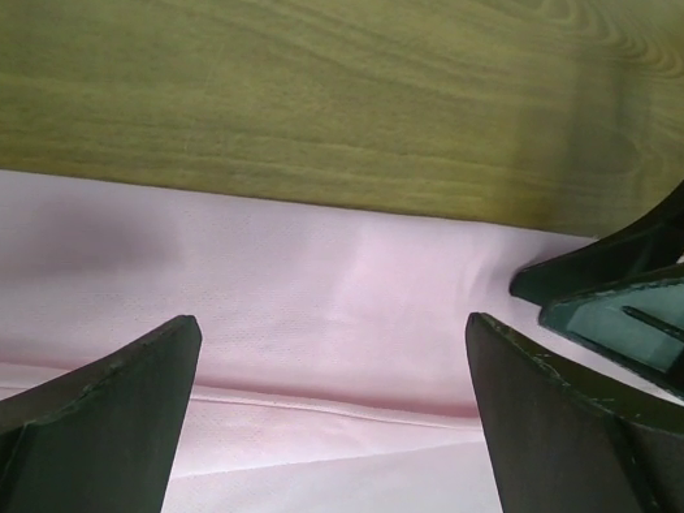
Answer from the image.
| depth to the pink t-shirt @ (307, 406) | 202 mm |
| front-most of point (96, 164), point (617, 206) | Point (96, 164) |
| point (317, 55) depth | 193 mm |
